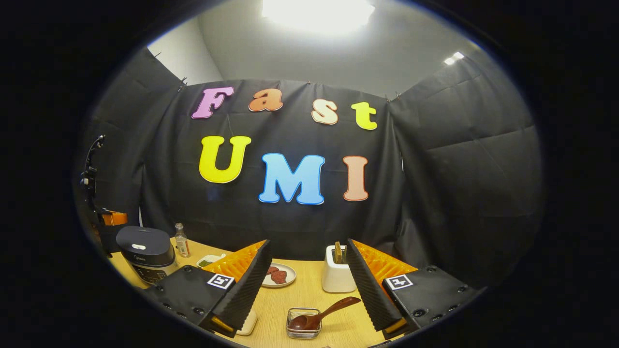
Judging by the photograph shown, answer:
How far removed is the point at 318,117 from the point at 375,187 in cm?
66.1

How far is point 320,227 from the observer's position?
0.869 m

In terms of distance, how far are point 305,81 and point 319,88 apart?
147 millimetres

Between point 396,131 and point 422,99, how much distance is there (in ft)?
1.251

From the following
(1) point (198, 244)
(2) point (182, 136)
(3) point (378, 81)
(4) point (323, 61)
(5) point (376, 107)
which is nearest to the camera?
(1) point (198, 244)

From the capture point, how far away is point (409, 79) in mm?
1697

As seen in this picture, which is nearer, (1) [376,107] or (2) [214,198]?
(2) [214,198]

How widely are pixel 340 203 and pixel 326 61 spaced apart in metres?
2.455

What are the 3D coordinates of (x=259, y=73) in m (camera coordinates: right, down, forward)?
(-0.935, -2.222, 2.169)

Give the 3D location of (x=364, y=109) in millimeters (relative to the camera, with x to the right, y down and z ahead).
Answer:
(442, -621, 1093)

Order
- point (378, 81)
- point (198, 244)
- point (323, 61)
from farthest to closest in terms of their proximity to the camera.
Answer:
point (378, 81), point (323, 61), point (198, 244)

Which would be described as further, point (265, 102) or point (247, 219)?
point (265, 102)

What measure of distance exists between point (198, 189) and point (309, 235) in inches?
29.10

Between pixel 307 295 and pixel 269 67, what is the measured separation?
10.569 feet

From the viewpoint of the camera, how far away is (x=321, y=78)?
7.347ft

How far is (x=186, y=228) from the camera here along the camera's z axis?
0.705 metres

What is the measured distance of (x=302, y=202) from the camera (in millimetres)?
871

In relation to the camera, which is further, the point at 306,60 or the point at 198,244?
the point at 306,60

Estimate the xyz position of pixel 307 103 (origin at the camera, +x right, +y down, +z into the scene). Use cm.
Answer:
(-1.7, -60.4, 100.4)

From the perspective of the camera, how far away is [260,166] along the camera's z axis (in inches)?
34.16

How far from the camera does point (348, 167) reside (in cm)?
95.5

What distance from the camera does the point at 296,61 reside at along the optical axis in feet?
6.111

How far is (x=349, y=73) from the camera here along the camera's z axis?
1.996 m
